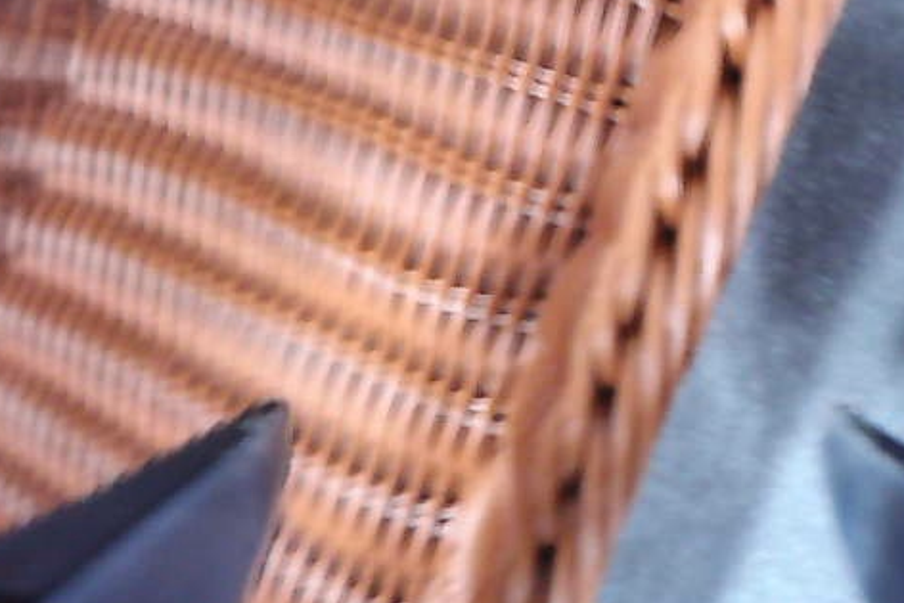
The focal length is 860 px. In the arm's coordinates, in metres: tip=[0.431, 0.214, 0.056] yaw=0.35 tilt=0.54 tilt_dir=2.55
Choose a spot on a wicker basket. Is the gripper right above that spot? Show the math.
Wicker basket: pixel (376, 113)
Where the gripper would land: (571, 422)
Error right in the image ≈ -0.052 m
Error up in the image ≈ 0.057 m
Image right, in the arm's axes = (cos(yaw), sin(yaw)) = (cos(0.35), sin(0.35)) = (0.939, 0.343)
Image up, in the arm's axes = (-sin(yaw), cos(yaw)) = (-0.343, 0.939)
Move = error right × image right + error up × image up = -0.052 × (0.939, 0.343) + 0.057 × (-0.343, 0.939) = (-0.068, 0.036) m
Target = tip + move = (0.431, 0.214) + (-0.068, 0.036) = (0.363, 0.250) m
Distance to move = √((-0.068)² + 0.036²) = 0.077 m
Lined up (within 0.02 m)? 0.077 ≥ 0.02, so no
